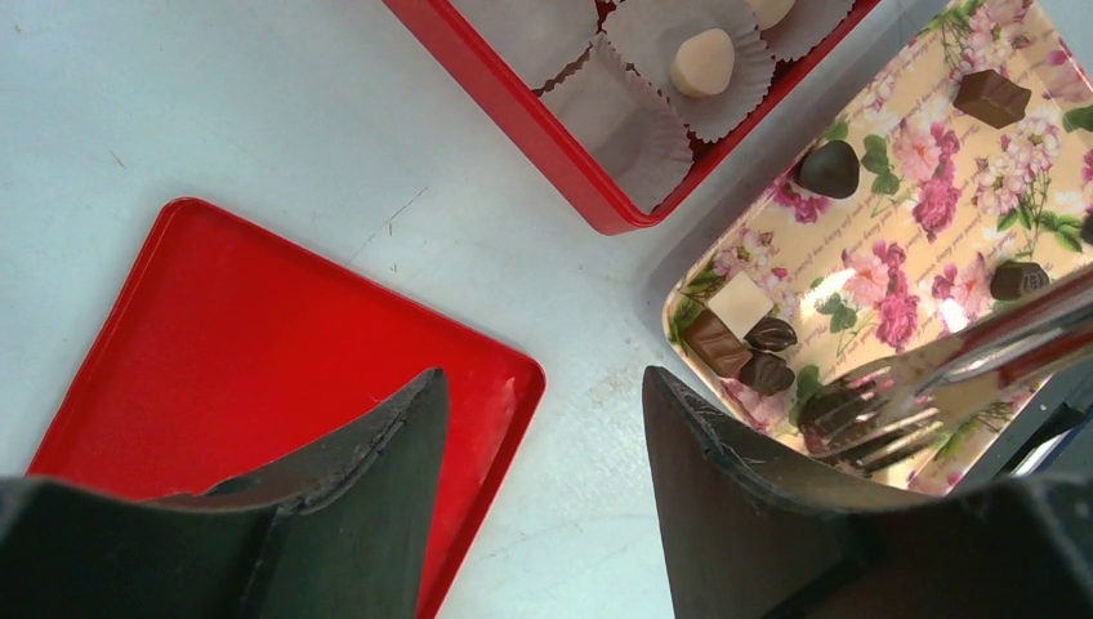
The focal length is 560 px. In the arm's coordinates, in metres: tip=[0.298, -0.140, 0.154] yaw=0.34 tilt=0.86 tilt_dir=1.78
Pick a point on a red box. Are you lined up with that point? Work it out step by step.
Red box: pixel (516, 110)
Spot straight below the gripper: (502, 333)
Gap right in the image ≈ 0.003 m
Gap up in the image ≈ 0.103 m
Image right, in the arm's axes = (cos(yaw), sin(yaw)) = (cos(0.34), sin(0.34)) = (0.943, 0.333)
Image up, in the arm's axes = (-sin(yaw), cos(yaw)) = (-0.333, 0.943)
Move = gap right · image right + gap up · image up = 0.003 · (0.943, 0.333) + 0.103 · (-0.333, 0.943) = (-0.031, 0.098) m
Target = tip + move = (0.298, -0.140) + (-0.031, 0.098) = (0.267, -0.042) m
Length of the move = √((-0.031)² + 0.098²) = 0.103 m
Lined up (within 0.02 m)? 0.103 ≥ 0.02, so no
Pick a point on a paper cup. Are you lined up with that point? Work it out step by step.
Paper cup: pixel (619, 123)
Spot straight below the gripper: (502, 333)
Gap right in the image ≈ 0.062 m
Gap up in the image ≈ 0.112 m
Image right, in the arm's axes = (cos(yaw), sin(yaw)) = (cos(0.34), sin(0.34)) = (0.943, 0.333)
Image up, in the arm's axes = (-sin(yaw), cos(yaw)) = (-0.333, 0.943)
Move = gap right · image right + gap up · image up = 0.062 · (0.943, 0.333) + 0.112 · (-0.333, 0.943) = (0.021, 0.126) m
Target = tip + move = (0.298, -0.140) + (0.021, 0.126) = (0.319, -0.014) m
Length of the move = √(0.021² + 0.126²) = 0.128 m
Lined up (within 0.02 m)? 0.128 ≥ 0.02, so no
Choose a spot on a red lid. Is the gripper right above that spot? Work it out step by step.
Red lid: pixel (258, 374)
Spot straight below the gripper: (502, 333)
Gap right in the image ≈ -0.121 m
Gap up in the image ≈ -0.019 m
Image right, in the arm's axes = (cos(yaw), sin(yaw)) = (cos(0.34), sin(0.34)) = (0.943, 0.333)
Image up, in the arm's axes = (-sin(yaw), cos(yaw)) = (-0.333, 0.943)
Move = gap right · image right + gap up · image up = -0.121 · (0.943, 0.333) + (-0.019) · (-0.333, 0.943) = (-0.108, -0.058) m
Target = tip + move = (0.298, -0.140) + (-0.108, -0.058) = (0.190, -0.198) m
Length of the move = √((-0.108)² + (-0.058)²) = 0.123 m
Lined up (within 0.02 m)? 0.123 ≥ 0.02, so no
